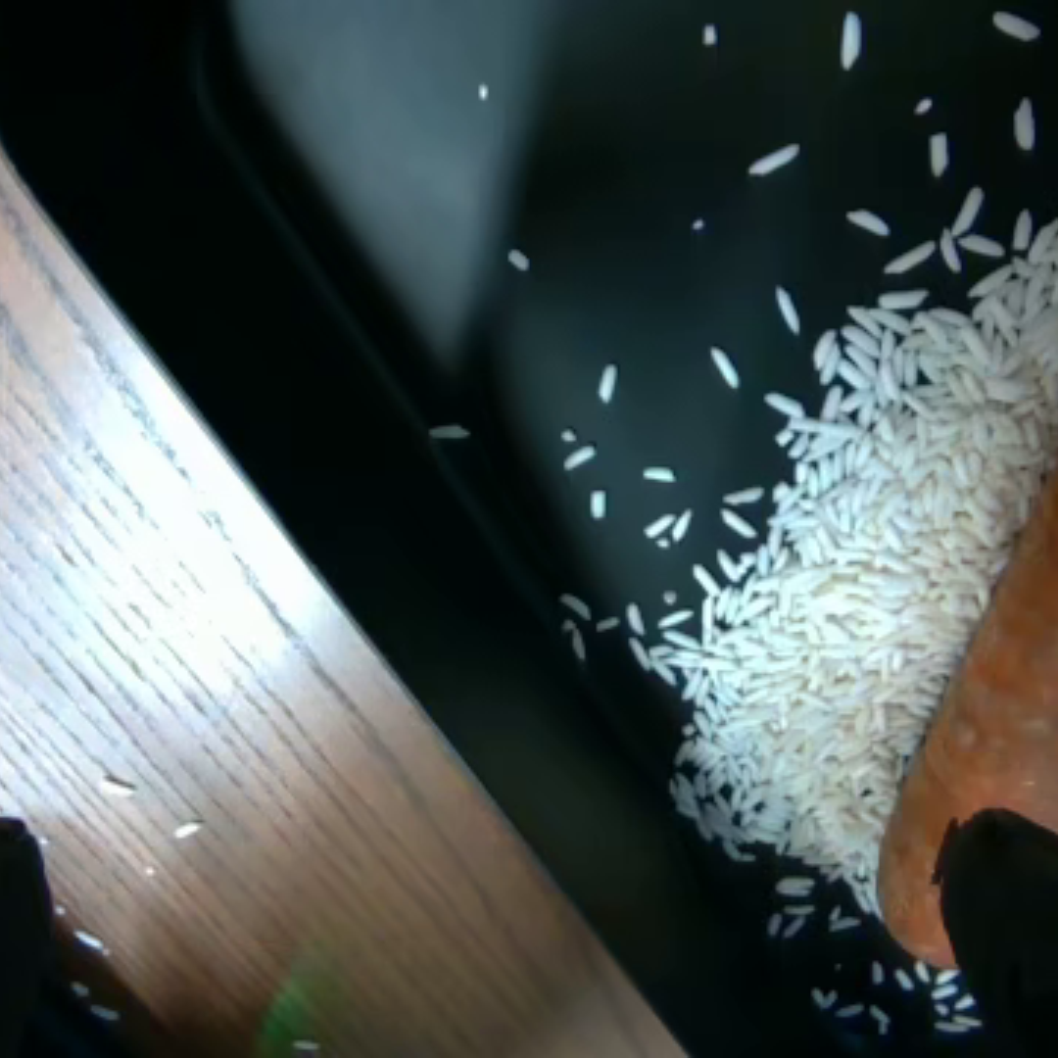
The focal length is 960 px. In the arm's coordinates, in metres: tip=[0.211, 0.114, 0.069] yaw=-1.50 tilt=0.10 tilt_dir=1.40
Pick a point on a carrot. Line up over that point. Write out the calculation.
Carrot: pixel (1038, 703)
Where the gripper would land: (528, 531)
Error right in the image ≈ 0.081 m
Error up in the image ≈ -0.015 m
Image right, in the arm's axes = (cos(yaw), sin(yaw)) = (cos(-1.50), sin(-1.50)) = (0.071, -0.997)
Image up, in the arm's axes = (-sin(yaw), cos(yaw)) = (0.997, 0.071)
Move = error right × image right + error up × image up = 0.081 × (0.071, -0.997) + (-0.015) × (0.997, 0.071) = (-0.009, -0.082) m
New position = tip + move = (0.211, 0.114) + (-0.009, -0.082) = (0.202, 0.032) m
Distance to move = √((-0.009)² + (-0.082)²) = 0.082 m
Lined up already (within 0.02 m)? 0.082 ≥ 0.02, so no
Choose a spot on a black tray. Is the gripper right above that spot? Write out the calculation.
Black tray: pixel (286, 180)
Where the gripper would land: (528, 531)
Error right in the image ≈ -0.039 m
Error up in the image ≈ 0.057 m
Image right, in the arm's axes = (cos(yaw), sin(yaw)) = (cos(-1.50), sin(-1.50)) = (0.071, -0.997)
Image up, in the arm's axes = (-sin(yaw), cos(yaw)) = (0.997, 0.071)
Move = error right × image right + error up × image up = -0.039 × (0.071, -0.997) + 0.057 × (0.997, 0.071) = (0.054, 0.043) m
New position = tip + move = (0.211, 0.114) + (0.054, 0.043) = (0.265, 0.157) m
Distance to move = √(0.054² + 0.043²) = 0.069 m
Lined up (within 0.02 m)? 0.069 ≥ 0.02, so no
